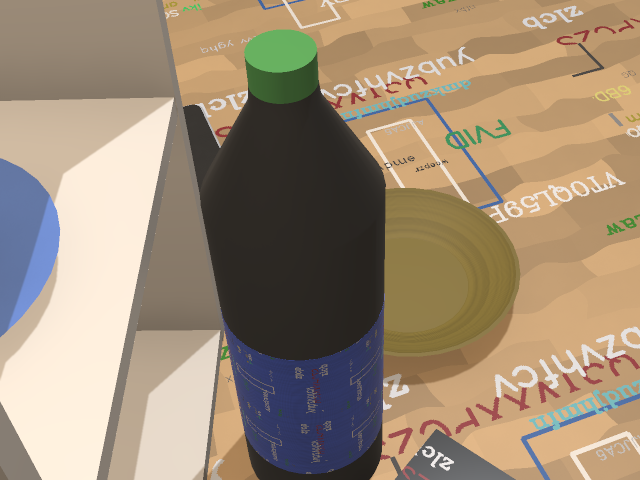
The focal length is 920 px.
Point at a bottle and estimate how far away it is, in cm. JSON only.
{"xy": [299, 270], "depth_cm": 41.3}
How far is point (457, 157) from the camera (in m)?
0.790
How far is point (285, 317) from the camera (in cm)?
43.8
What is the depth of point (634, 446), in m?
0.595
